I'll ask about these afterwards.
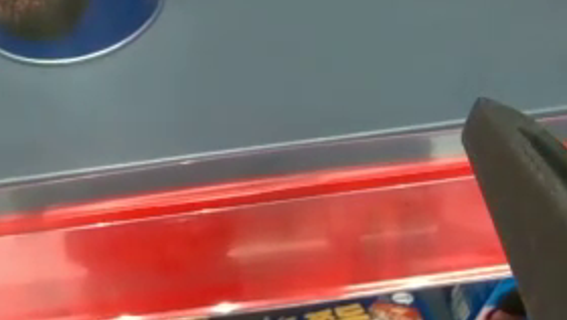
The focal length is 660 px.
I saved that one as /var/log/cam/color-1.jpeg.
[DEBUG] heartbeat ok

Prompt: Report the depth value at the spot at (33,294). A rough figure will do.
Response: 182 mm

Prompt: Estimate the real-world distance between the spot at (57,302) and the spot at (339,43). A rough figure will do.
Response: 118 mm

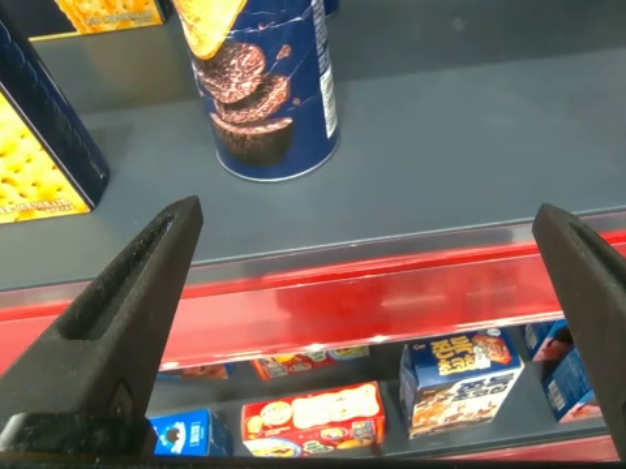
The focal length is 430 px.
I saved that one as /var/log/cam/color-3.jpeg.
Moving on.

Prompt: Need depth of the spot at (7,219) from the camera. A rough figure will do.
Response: 217 mm

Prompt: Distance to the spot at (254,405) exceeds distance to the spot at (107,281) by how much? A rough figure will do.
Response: 372 mm

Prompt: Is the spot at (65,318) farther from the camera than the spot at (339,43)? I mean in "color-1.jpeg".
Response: nope

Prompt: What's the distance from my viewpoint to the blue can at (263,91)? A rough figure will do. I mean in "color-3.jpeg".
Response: 180 mm

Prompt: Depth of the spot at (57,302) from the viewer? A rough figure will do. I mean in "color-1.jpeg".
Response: 185 mm

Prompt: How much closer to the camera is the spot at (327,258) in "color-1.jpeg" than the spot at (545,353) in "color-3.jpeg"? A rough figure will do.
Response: 321 mm

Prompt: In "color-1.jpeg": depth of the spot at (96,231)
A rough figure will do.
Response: 177 mm

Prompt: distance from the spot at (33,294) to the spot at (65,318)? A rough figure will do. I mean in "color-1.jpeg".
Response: 13 mm

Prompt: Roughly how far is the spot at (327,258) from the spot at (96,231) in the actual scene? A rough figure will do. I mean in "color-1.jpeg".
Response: 67 mm

